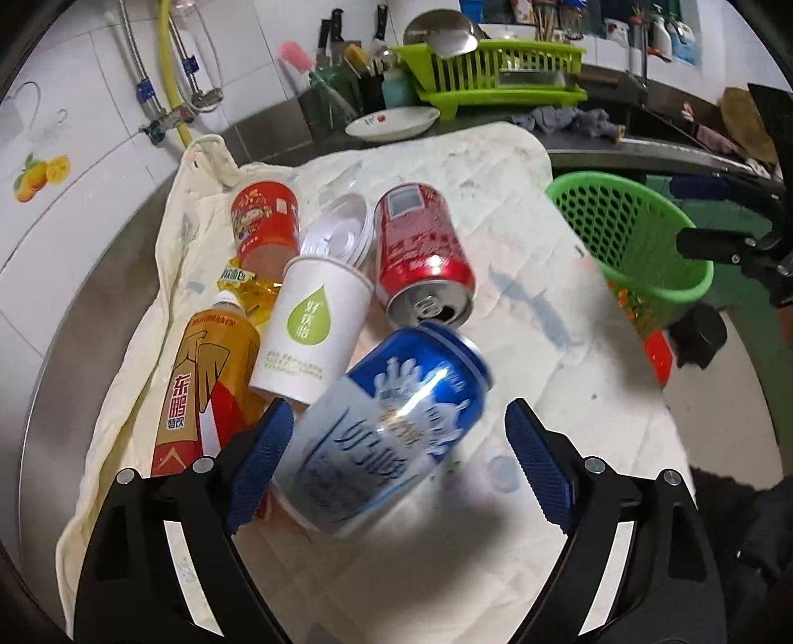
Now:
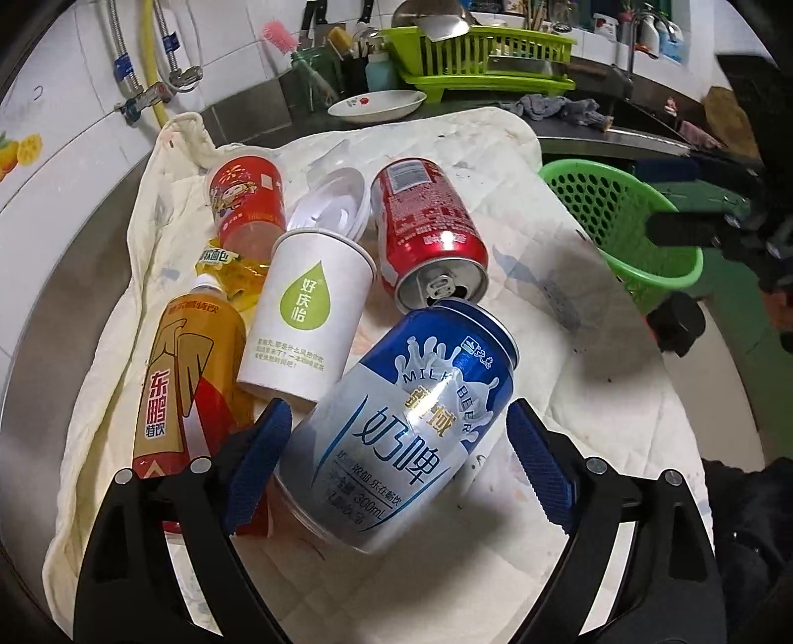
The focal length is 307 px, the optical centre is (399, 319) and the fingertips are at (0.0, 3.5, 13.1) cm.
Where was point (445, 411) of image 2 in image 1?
[414, 427]
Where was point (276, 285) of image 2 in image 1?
[285, 305]
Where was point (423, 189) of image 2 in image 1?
[415, 215]
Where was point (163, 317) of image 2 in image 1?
[187, 328]
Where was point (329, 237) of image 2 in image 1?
[331, 263]
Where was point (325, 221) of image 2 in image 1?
[334, 242]
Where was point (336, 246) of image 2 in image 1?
[337, 272]
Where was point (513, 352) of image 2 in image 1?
[486, 376]
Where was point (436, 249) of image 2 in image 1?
[423, 273]
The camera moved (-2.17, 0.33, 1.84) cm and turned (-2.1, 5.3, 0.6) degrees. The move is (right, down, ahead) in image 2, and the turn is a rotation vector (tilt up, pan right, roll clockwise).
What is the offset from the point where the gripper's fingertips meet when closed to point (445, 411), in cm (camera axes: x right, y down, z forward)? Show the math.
Same point in image 1: (414, 427)
Lens distortion: small
With the camera's turn undone = (414, 427) rotated by (2.1, -5.3, -0.6) degrees = (387, 414)
Shift in x = 387 − 445 = -58 px
Pixels from centre = 387 − 399 = -12 px
Depth = (focal length × move right − pixels from centre × move ahead) ÷ shift = (307 × (-2.17) − (-12) × 1.84) ÷ (-58) = (-666.19 − (-22.08)) ÷ (-58) = -644.11 ÷ (-58) = 11.1 cm
Right of the camera ≈ 1.8 cm
Down from the camera ≈ 3.4 cm
Offset = (right, down, depth) − fingertips = (1.8, 3.4, 11.1) − (0.0, 3.5, 13.1) = (1.8, -0.1, -2.0) cm
Is that point where the fingertips would close? yes
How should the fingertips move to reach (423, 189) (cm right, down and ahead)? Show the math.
Same point in image 1: (415, 215)
Lens distortion: small
With the camera's turn undone = (415, 215) rotated by (2.1, -5.3, -0.6) degrees = (385, 202)
Shift in x = 385 − 423 = -38 px
Pixels from centre = 385 − 399 = -14 px
Depth = (focal length × move right − pixels from centre × move ahead) ÷ shift = (307 × (-2.17) − (-14) × 1.84) ÷ (-38) = (-666.19 − (-25.76)) ÷ (-38) = -640.43 ÷ (-38) = 16.9 cm
Right of the camera ≈ 1.4 cm
Down from the camera ≈ -7.7 cm
Offset = (right, down, depth) − fingertips = (1.4, -7.7, 16.9) − (0.0, 3.5, 13.1) = (1.4, -11.2, 3.8) cm
Is that point where the fingertips would close? no
